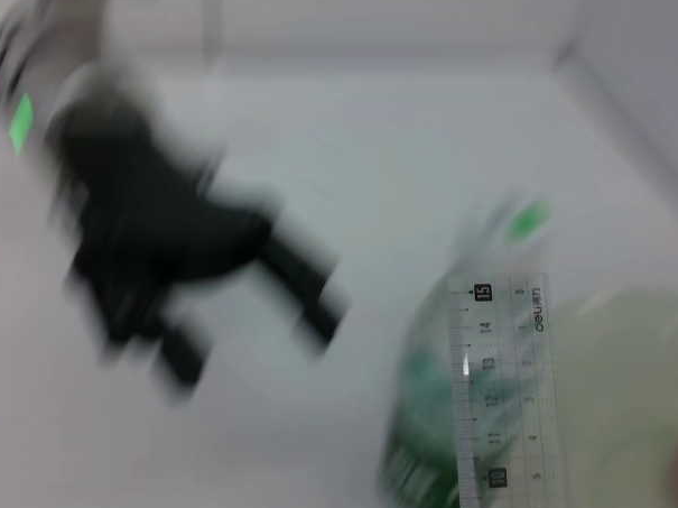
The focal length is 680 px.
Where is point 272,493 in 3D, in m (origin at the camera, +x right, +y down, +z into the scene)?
(-0.033, 0.120, 0.341)

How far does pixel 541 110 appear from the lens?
646mm

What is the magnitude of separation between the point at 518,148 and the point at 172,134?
0.297 metres

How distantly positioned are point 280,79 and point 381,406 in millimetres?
385

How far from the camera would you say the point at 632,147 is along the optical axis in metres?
0.605

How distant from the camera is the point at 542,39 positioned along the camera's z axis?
753 mm

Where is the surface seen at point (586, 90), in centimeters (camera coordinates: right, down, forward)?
(24.8, -16.4, 68.3)

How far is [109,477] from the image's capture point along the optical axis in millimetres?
342

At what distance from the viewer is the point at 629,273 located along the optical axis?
47.3cm

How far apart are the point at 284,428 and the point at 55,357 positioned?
0.455 ft

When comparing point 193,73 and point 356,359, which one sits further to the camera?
point 193,73

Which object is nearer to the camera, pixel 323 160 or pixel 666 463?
pixel 666 463

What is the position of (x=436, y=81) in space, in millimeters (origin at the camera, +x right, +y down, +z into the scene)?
(97, -172, 676)

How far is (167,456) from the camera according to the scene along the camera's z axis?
0.352 metres

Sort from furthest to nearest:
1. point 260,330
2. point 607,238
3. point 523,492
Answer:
point 607,238 → point 260,330 → point 523,492

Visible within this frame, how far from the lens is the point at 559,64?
725 mm

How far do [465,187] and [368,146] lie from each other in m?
0.094

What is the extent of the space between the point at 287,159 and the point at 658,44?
0.378m

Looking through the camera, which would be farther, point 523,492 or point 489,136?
point 489,136

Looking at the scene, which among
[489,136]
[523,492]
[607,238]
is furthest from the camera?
[489,136]

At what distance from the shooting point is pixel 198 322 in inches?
16.49

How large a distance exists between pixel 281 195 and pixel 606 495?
0.300 metres

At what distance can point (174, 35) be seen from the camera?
0.707 m
